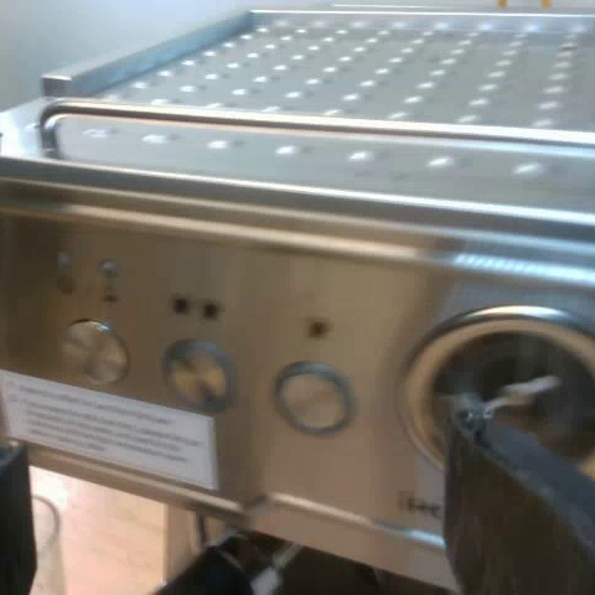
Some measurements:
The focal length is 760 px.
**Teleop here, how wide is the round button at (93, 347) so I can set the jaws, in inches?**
0.7 in.

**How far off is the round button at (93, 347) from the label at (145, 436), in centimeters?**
2.9 cm.

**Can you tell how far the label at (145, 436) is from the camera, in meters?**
0.207 m.

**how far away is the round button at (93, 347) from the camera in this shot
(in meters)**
0.199 m.

